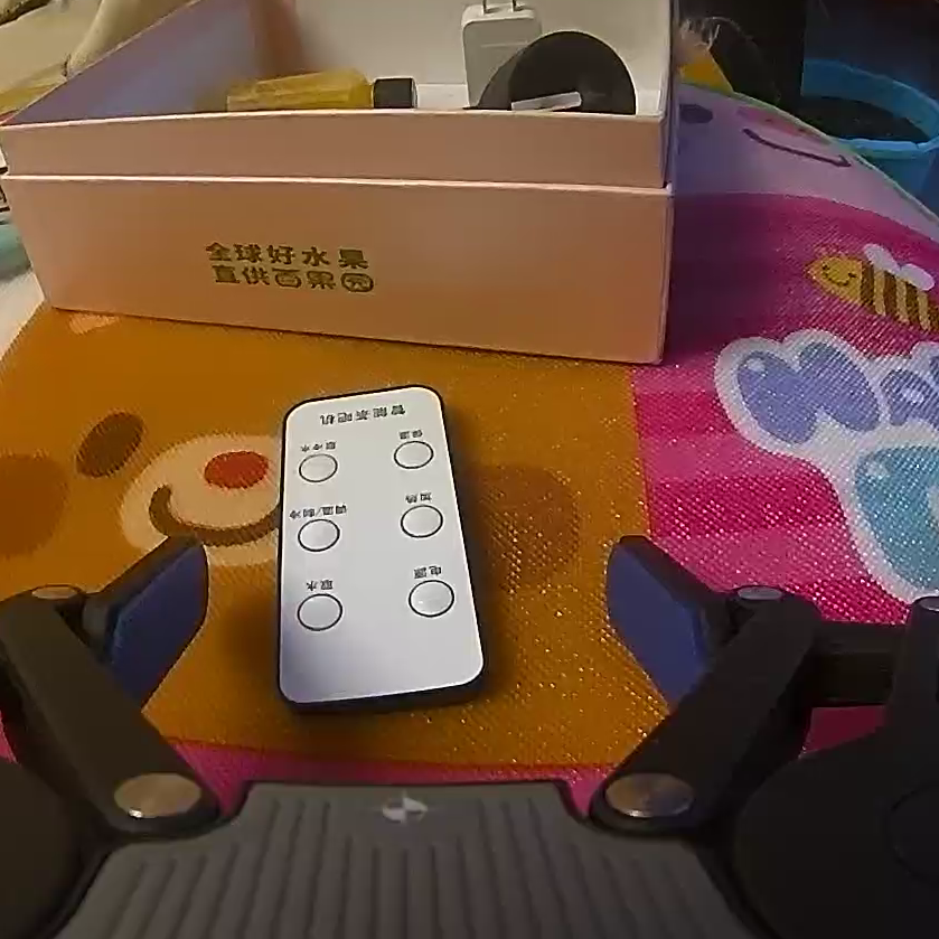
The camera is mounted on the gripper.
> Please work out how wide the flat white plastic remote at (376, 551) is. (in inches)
1.6 in
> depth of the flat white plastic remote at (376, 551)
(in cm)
17.0 cm
